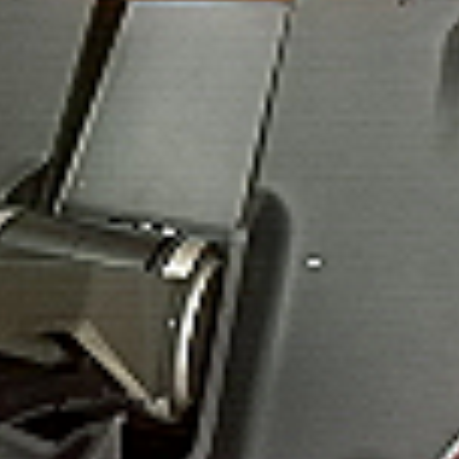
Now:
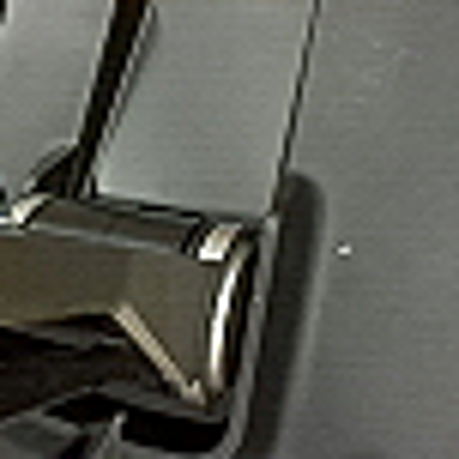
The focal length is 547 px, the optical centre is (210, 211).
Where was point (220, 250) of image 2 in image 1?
[187, 265]
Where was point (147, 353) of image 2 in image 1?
[111, 371]
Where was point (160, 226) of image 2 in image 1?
[129, 239]
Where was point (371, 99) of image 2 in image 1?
[339, 116]
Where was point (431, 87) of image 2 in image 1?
[397, 104]
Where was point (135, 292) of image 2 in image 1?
[96, 312]
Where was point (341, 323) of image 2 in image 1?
[308, 336]
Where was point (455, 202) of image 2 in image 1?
[420, 217]
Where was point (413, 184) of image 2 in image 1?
[379, 199]
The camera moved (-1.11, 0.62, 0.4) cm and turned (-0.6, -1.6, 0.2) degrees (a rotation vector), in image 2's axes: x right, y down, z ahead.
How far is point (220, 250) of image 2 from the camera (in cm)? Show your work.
In image 1: (187, 265)
Lens distortion: small
With the camera's turn undone = (187, 265) rotated by (0.6, 1.6, -0.2) degrees = (202, 259)
Parallax in x = 202 - 220 = -18 px
Pixels from centre = 202 - 210 = -8 px
Depth = (focal length * move right - pixels from centre * move ahead) / parallax = (547 * (-1.11) - (-8) * 0.4) / (-18) = (-607.17 - (-3.2)) / (-18) = -603.97 / (-18) = 33.6 cm
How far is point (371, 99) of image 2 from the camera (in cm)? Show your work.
In image 1: (339, 116)
Lens distortion: small
With the camera's turn undone = (339, 116) rotated by (0.6, 1.6, -0.2) degrees = (355, 109)
Parallax in x = 355 - 371 = -16 px
Pixels from centre = 355 - 210 = 145 px
Depth = (focal length * move right - pixels from centre * move ahead) / parallax = (547 * (-1.11) - 145 * 0.4) / (-16) = (-607.17 - 58) / (-16) = -665.17 / (-16) = 41.6 cm
